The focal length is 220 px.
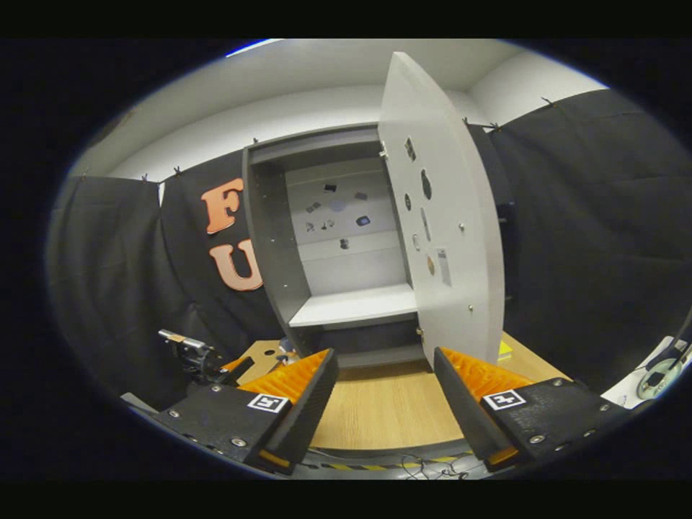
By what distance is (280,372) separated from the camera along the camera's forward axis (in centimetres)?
10.9

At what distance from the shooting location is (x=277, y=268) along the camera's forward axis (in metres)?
0.629

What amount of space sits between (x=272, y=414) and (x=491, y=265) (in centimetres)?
18.0

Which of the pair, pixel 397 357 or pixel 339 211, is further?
pixel 339 211

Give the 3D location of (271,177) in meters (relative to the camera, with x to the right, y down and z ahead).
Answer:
(-0.267, -0.320, 0.662)

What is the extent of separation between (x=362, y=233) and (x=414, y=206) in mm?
514

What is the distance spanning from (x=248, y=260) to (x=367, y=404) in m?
0.930

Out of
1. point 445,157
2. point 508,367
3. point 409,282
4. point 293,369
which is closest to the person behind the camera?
point 293,369

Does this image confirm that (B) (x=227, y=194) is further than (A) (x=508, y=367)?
Yes

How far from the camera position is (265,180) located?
61.4cm

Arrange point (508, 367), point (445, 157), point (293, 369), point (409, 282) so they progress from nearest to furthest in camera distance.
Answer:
point (293, 369), point (445, 157), point (508, 367), point (409, 282)

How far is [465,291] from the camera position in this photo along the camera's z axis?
0.649ft

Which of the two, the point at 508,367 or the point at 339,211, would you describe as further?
the point at 339,211

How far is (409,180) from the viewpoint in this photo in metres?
0.321

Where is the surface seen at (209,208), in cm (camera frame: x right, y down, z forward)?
(-74.4, -32.0, 93.6)

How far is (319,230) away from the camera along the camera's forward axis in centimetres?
85.2

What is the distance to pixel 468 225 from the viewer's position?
16.4cm

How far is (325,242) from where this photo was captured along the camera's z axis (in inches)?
33.86

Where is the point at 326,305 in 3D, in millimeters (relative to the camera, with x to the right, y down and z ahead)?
(-66, 173, 712)

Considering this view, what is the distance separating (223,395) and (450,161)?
247mm

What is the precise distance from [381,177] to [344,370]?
33.07 inches

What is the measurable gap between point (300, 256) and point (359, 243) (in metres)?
0.241

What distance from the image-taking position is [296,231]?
85.1 cm
